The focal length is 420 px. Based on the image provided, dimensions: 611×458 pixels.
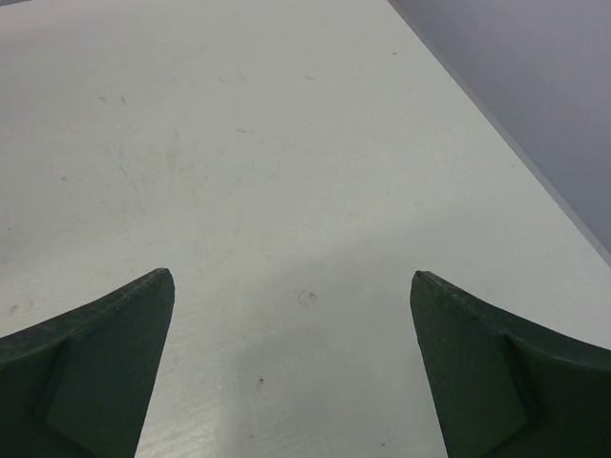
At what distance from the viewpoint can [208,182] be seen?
0.287m

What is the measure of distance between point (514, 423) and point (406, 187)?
217mm

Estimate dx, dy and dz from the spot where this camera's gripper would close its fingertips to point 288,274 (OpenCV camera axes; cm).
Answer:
(-0.5, 0.9, 10.1)

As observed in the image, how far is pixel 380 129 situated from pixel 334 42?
0.361 ft

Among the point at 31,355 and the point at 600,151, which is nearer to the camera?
the point at 31,355

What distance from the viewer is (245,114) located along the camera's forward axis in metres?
0.321

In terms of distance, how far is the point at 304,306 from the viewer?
24.0 cm

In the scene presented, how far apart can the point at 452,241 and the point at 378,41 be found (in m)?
0.207

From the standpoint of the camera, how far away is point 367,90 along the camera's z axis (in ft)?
1.104

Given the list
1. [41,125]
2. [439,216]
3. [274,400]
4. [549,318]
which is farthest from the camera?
[41,125]

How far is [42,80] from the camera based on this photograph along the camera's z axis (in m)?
0.340

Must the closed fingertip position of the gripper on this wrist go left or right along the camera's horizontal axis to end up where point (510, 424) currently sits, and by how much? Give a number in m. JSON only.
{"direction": "right", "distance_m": 0.046}

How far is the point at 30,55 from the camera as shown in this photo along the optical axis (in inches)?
14.01

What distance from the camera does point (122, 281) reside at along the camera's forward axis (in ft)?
0.813

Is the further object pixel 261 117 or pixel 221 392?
pixel 261 117

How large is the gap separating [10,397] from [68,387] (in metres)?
0.017

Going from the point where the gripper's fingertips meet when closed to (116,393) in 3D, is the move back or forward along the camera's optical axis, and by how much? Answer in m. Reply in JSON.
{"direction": "back", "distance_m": 0.048}

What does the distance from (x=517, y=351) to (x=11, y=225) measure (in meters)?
0.301

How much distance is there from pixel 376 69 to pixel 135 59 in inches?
8.19

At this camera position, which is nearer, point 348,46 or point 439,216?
point 439,216

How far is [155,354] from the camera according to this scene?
0.128 meters

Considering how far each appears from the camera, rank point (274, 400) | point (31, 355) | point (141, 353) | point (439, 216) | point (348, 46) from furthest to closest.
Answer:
point (348, 46), point (439, 216), point (274, 400), point (141, 353), point (31, 355)

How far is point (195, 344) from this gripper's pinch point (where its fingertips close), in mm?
107

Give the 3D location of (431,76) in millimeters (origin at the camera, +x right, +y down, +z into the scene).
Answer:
(105, -127, 345)

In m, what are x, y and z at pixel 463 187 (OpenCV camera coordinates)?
(0.108, -0.029, 0.285)

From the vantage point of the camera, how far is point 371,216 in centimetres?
27.3

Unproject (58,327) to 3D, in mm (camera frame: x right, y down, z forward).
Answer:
(-54, 22, 89)
